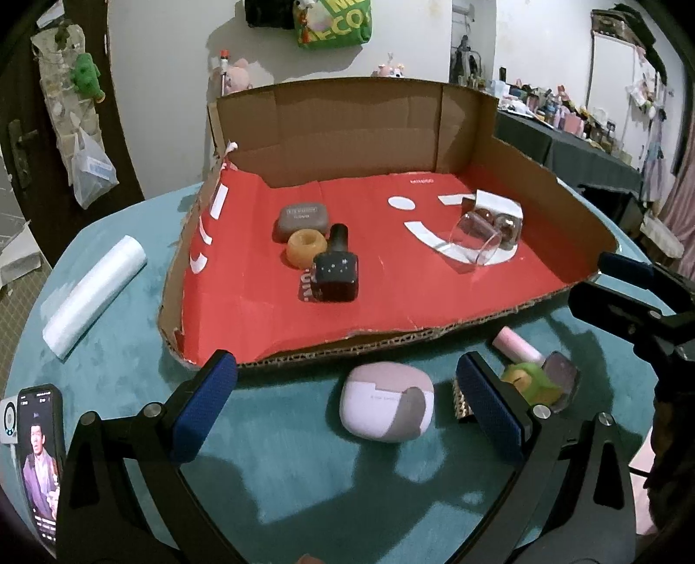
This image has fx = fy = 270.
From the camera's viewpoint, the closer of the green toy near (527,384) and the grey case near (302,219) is the green toy.
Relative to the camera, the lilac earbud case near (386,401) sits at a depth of 123 millimetres.
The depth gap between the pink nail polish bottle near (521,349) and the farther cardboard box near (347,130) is 150 millimetres.
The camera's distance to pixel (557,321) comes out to 180 millimetres.
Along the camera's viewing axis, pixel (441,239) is 250 millimetres out.
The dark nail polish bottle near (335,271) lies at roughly 193 millimetres from the camera.
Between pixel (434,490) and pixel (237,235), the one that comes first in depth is pixel (434,490).
